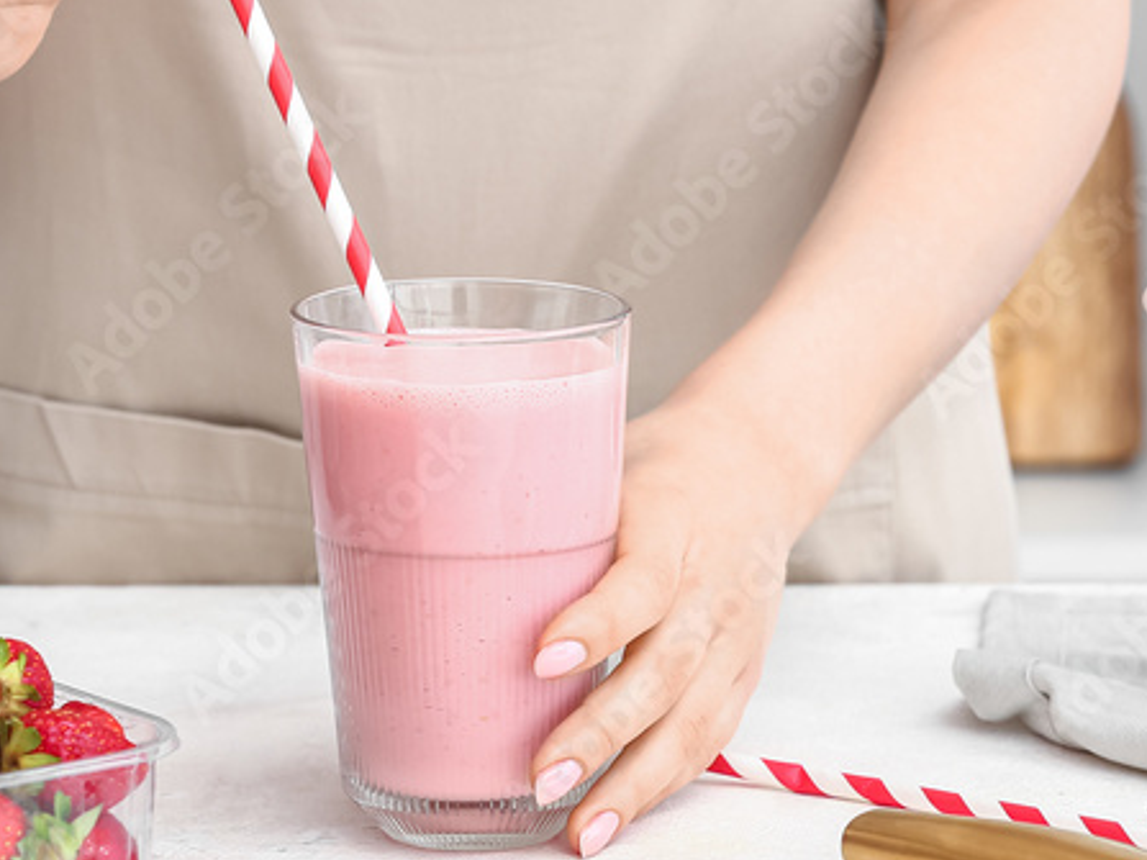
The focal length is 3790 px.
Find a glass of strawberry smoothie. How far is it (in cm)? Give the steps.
Pixel: (460, 537)
Opposite edges: (440, 845), (475, 281)
Span in the image = sqrt((475 - 440)^2 + (845 - 281)^2) = 565 px
Actual span ≈ 13.5 cm
Depth = focal length * actual span / span in the image = 3790 * 13.5 / 565 = 90.6 cm
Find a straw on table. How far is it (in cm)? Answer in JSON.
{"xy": [955, 802], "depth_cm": 90.5}
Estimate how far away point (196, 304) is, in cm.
120.2
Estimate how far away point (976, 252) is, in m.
1.10
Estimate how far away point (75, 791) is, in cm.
80.8
